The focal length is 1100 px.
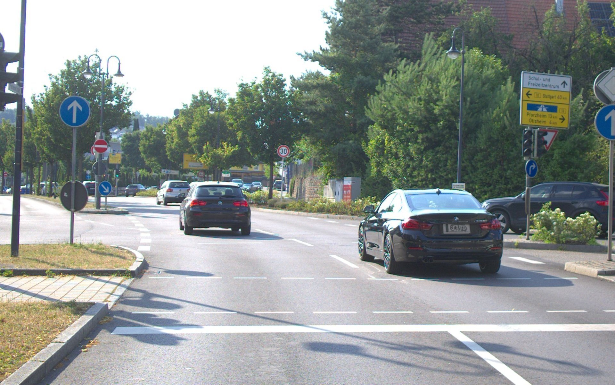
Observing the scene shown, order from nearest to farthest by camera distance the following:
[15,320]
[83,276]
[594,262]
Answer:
[15,320]
[83,276]
[594,262]

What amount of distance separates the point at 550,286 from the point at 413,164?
30343 mm

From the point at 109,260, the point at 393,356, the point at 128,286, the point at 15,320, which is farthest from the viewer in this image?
the point at 109,260

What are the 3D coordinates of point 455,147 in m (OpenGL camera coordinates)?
(5.94, 1.63, -43.31)

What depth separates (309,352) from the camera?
9552 millimetres

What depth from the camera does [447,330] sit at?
1107 cm

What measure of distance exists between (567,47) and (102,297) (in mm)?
45156

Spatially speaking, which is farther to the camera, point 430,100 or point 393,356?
point 430,100

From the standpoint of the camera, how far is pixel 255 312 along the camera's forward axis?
1250 centimetres

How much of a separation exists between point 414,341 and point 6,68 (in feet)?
27.2

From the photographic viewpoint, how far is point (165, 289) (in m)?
14.8

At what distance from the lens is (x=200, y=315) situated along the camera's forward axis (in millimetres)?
12181

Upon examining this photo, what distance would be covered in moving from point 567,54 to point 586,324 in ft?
147

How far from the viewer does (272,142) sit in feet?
182

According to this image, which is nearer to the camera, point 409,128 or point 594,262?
point 594,262

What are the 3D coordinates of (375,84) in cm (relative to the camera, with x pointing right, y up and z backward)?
(352, 516, -5475)

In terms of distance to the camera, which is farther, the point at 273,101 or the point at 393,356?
the point at 273,101

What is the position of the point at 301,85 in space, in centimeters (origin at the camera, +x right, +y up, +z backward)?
(-22, 629, -6722)

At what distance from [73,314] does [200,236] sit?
54.3ft

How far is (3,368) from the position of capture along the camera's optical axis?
8005 mm

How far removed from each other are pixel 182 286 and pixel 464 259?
14.4 ft

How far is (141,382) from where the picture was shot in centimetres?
810

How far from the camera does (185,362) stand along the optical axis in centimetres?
908
